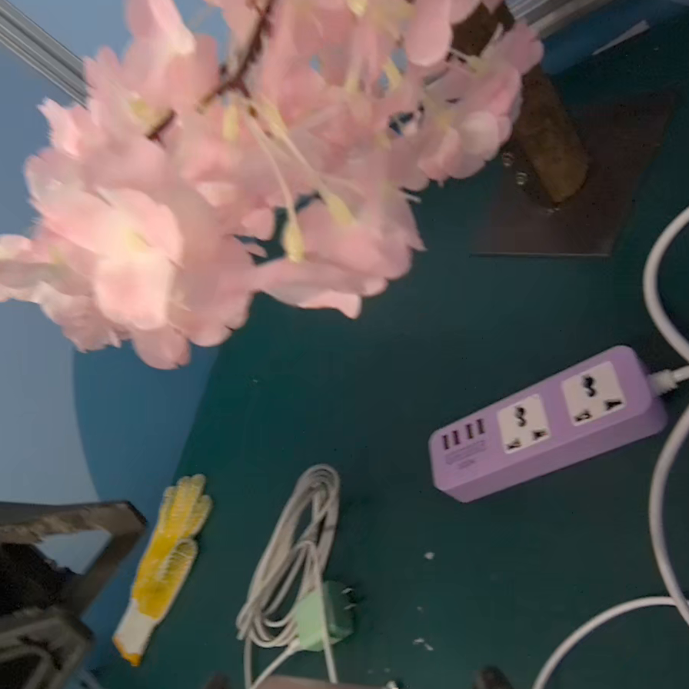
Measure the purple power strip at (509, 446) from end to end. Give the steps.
Actual size ≈ 15.9 cm
Edges: (434, 481), (648, 384)
Apparent size = √((648 − 434)² + (481 − 384)²) = 235 px
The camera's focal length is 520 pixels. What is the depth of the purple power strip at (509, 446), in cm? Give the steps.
Distance = focal length × actual size / apparent size = 520 × 15.9 / 235 = 35.2 cm
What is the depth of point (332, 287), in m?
0.140
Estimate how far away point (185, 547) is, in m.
0.687
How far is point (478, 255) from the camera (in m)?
0.507
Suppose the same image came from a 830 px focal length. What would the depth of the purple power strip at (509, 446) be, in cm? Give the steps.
Distance = focal length × actual size / apparent size = 830 × 15.9 / 235 = 56.2 cm
